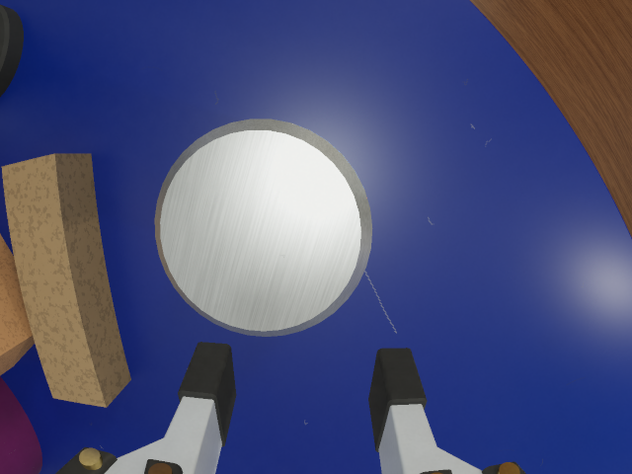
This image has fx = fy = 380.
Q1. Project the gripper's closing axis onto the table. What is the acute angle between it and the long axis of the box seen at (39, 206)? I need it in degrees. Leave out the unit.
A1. 85

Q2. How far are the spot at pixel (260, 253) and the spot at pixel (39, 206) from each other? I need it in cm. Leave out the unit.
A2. 17

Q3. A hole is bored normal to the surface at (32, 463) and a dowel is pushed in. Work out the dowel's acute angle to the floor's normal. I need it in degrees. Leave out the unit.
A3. 86

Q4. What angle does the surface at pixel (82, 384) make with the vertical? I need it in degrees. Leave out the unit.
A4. 90

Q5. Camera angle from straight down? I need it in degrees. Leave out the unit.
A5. 11

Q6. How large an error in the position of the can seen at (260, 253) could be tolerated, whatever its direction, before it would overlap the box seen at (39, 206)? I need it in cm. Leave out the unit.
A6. 10

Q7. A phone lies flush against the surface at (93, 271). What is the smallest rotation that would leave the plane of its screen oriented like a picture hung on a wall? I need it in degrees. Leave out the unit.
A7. 0

